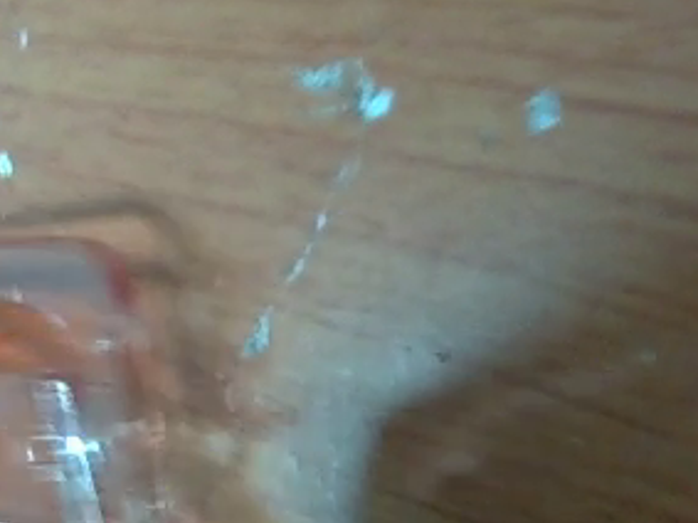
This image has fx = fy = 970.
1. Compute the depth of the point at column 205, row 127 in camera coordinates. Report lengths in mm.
103mm
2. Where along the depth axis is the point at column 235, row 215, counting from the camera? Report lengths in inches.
4.1in
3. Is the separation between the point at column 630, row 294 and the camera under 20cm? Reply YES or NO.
YES
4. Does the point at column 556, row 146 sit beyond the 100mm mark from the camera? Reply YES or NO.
NO
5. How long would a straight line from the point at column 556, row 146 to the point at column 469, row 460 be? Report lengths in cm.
3.1cm
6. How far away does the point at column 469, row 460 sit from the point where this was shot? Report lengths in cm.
9.4cm
